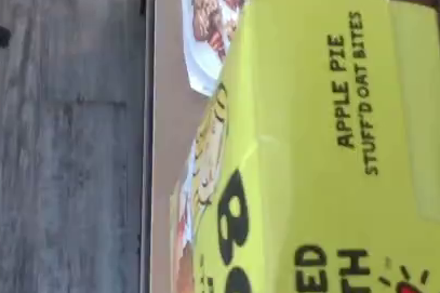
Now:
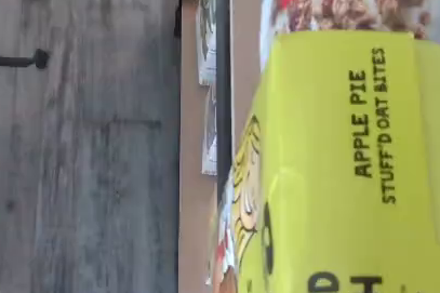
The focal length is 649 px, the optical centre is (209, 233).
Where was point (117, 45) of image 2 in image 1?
[81, 24]
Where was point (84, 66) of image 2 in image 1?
[47, 45]
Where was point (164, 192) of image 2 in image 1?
[129, 175]
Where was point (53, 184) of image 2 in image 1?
[14, 166]
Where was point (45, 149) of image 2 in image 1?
[6, 130]
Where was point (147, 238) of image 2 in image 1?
[111, 221]
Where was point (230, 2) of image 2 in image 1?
out of view
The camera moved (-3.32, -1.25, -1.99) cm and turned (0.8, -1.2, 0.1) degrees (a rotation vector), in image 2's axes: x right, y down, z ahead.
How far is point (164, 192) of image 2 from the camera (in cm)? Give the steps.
Match in image 1: (129, 175)
Lens distortion: small
Corrected for the turn = (129, 175) rotated by (-0.8, 1.2, -0.1) degrees = (143, 184)
Shift in x = 143 − 164 = -21 px
Pixels from centre = 143 − 209 = -66 px
Depth = (focal length × move right − pixels from centre × move ahead) ÷ shift = (649 × (-3.32) − (-66) × (-1.99)) ÷ (-21) = (-2154.68 − 131.34) ÷ (-21) = -2286.02 ÷ (-21) = 108.9 cm
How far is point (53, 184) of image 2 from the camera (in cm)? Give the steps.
Match in image 1: (14, 166)
Lens distortion: small
Corrected for the turn = (14, 166) rotated by (-0.8, 1.2, -0.1) degrees = (29, 176)
Shift in x = 29 − 53 = -24 px
Pixels from centre = 29 − 209 = -180 px
Depth = (focal length × move right − pixels from centre × move ahead) ÷ shift = (649 × (-3.32) − (-180) × (-1.99)) ÷ (-24) = (-2154.68 − 358.2) ÷ (-24) = -2512.88 ÷ (-24) = 104.7 cm
